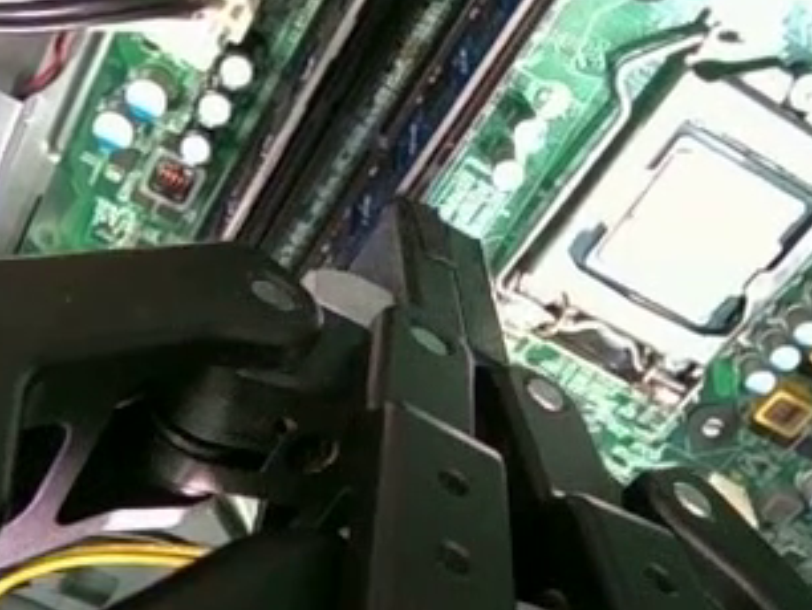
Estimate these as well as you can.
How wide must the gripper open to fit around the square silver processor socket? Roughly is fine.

About 2 inches.

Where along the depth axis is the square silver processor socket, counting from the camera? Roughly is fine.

About 8 inches.

